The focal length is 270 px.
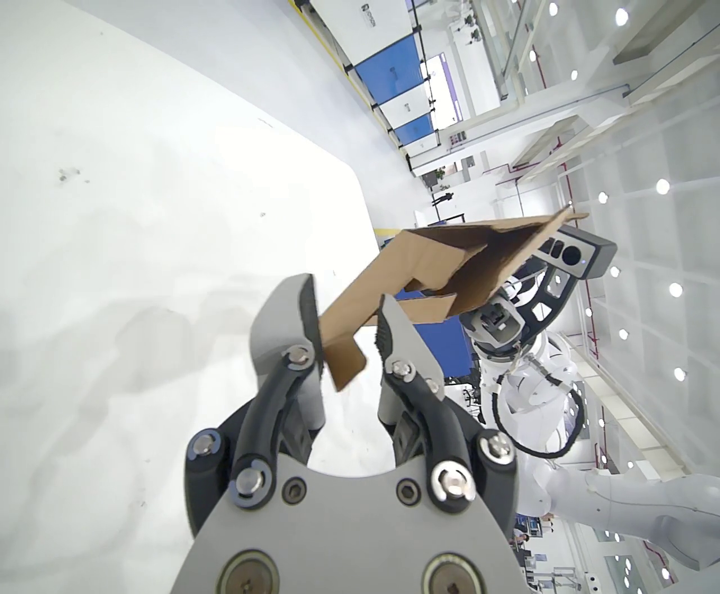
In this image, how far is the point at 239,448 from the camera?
6.7 centimetres

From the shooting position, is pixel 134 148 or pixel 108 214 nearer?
pixel 108 214

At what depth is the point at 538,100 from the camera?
14.936 feet

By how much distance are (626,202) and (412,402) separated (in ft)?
23.322

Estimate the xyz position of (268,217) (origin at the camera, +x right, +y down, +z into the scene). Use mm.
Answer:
(-96, -100, 311)

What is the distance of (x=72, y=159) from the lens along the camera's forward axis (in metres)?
0.145

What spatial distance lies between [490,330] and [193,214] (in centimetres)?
28.5

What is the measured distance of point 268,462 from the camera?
6.3 cm

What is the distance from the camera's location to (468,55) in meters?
4.969

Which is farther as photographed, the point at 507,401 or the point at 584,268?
the point at 507,401

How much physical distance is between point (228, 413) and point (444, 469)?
19.4 centimetres

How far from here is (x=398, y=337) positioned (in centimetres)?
10.7

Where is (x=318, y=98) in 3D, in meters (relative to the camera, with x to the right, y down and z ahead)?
(-0.315, -1.983, 2.522)

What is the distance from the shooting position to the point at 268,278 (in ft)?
0.946

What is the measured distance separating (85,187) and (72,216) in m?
0.022

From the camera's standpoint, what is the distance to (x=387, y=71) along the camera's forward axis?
12.728ft

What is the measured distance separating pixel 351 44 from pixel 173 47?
10.509 ft

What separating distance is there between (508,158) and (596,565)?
8.322 metres

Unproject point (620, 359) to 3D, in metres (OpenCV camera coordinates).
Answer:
(5.842, 1.186, 5.472)

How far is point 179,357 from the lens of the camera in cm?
18.3

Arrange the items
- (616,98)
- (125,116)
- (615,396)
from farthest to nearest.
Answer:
(615,396) > (616,98) > (125,116)

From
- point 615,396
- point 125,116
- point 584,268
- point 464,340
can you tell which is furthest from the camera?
point 615,396

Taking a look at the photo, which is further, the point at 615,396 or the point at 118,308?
the point at 615,396
